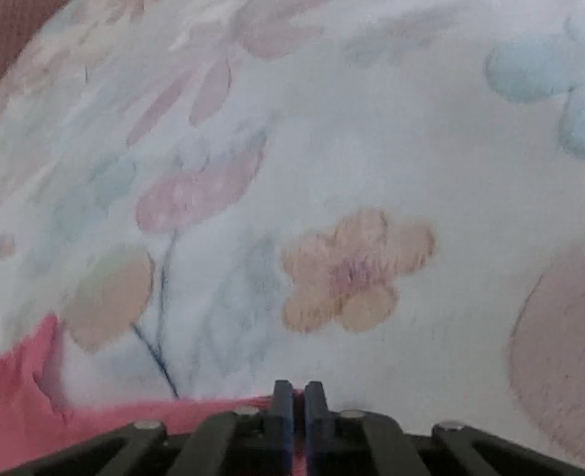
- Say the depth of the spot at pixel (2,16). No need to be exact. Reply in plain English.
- Estimated at 139 centimeters.
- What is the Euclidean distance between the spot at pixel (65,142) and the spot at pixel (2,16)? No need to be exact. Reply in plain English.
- roughly 135 centimeters
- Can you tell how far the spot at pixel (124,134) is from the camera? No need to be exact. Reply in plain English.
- I'd say 48 centimeters.
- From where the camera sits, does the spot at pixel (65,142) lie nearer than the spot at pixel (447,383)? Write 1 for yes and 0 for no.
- 0
